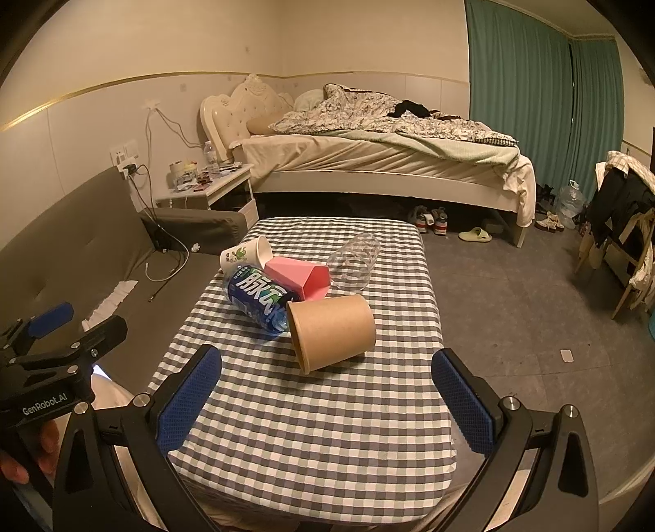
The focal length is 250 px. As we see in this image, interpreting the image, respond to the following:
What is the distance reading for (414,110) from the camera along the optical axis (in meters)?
1.60

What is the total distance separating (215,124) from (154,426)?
5.767 feet

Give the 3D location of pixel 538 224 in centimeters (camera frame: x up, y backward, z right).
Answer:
(42.9, -156.5, 182.0)

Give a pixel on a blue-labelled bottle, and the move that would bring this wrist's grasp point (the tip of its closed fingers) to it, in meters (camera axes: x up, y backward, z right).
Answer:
(260, 301), offset (0.003, -0.185, -0.086)

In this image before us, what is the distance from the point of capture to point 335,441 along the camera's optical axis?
227mm

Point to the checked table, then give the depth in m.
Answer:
(311, 418), 0.250 m

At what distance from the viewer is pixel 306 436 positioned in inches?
9.19

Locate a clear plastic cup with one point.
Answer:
[356,262]

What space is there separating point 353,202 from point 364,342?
1583 mm

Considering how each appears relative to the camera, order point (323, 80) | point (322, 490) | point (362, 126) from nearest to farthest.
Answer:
point (322, 490) < point (362, 126) < point (323, 80)

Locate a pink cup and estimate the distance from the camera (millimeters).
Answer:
(301, 278), 351 millimeters

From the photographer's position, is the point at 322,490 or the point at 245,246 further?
the point at 245,246

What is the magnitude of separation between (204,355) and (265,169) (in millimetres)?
1562

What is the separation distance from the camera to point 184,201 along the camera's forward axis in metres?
1.05

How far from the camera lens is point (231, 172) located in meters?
1.24

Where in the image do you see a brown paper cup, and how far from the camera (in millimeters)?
[334, 332], 263 millimeters

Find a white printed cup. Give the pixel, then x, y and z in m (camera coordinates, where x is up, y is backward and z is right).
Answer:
[246,256], at (0.031, -0.406, -0.134)

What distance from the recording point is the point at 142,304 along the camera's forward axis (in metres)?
0.70

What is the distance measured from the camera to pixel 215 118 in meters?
1.30

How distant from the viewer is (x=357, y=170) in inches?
53.80

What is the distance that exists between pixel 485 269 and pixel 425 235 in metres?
0.45

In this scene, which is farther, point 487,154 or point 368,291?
point 487,154

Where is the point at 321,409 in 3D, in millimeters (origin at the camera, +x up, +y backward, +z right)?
(-153, -258, -5)
